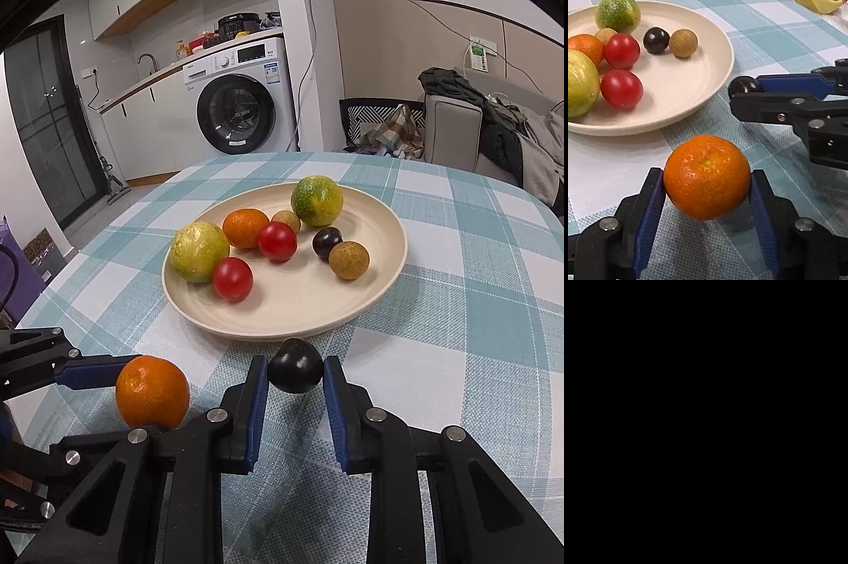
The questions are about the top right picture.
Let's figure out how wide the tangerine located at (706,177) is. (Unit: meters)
About 0.040m, judging by the image.
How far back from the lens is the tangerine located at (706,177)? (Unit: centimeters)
It's roughly 10.7cm from the lens.
